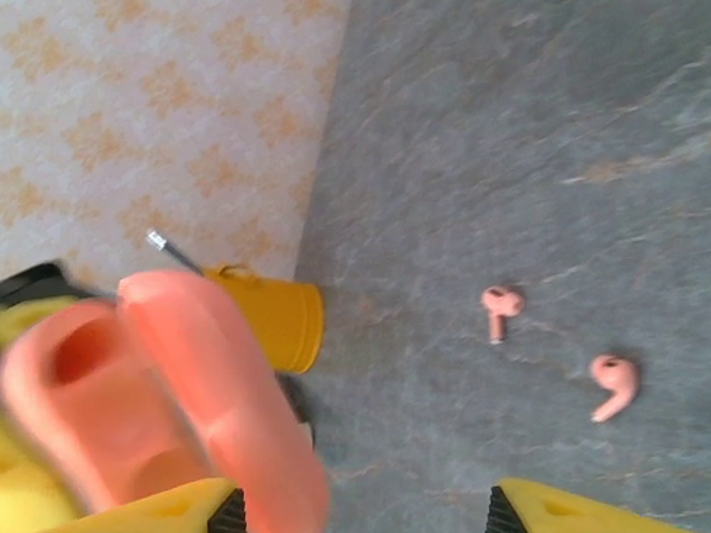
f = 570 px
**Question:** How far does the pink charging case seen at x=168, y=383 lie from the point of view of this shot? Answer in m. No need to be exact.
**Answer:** The camera is 0.11 m from the pink charging case seen at x=168, y=383.

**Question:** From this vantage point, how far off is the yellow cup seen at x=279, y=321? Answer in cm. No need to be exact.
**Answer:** That's 53 cm.

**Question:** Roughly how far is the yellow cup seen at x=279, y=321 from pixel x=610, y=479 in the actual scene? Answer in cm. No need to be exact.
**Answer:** ~34 cm

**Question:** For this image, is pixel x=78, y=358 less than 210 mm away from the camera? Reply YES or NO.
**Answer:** YES.

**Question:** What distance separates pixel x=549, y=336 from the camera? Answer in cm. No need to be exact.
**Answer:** The camera is 30 cm from pixel x=549, y=336.

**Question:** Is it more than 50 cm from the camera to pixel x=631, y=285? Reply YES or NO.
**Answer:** NO.

